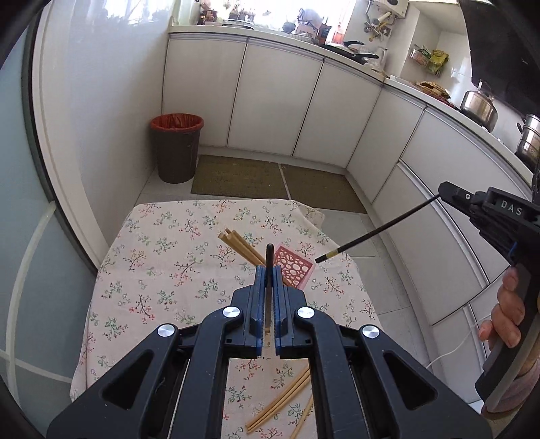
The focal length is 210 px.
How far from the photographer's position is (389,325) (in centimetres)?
67.3

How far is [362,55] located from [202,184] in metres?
1.17

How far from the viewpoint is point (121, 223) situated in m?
0.68

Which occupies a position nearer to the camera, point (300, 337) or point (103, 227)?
point (300, 337)

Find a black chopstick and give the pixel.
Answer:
(269, 262)

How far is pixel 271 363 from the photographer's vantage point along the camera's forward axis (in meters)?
0.30

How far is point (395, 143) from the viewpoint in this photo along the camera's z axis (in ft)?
2.91

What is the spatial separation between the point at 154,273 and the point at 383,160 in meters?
1.15

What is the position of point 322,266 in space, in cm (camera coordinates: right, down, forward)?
(12.7, 11.0, 48.7)

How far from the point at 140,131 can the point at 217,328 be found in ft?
3.14

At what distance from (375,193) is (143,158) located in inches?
48.49

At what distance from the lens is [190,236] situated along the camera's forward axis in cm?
45.6

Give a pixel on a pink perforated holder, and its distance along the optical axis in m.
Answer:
(295, 268), 0.381 m

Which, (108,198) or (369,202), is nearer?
(108,198)

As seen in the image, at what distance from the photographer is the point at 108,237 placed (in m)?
0.57

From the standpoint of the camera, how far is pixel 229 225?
1.647ft

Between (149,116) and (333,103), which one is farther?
(333,103)

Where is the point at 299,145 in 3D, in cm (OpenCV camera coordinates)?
(18.3, -46.2, 121.3)

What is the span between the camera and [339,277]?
47.5cm
